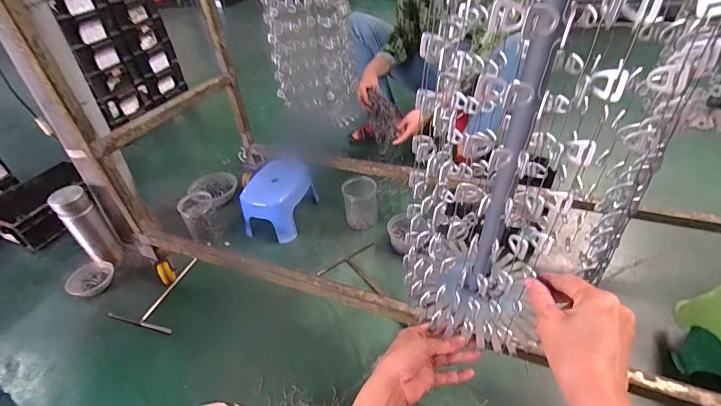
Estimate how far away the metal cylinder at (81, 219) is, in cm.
102.2
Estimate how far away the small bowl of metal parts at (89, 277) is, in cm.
101.2
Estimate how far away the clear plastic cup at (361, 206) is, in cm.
112.9
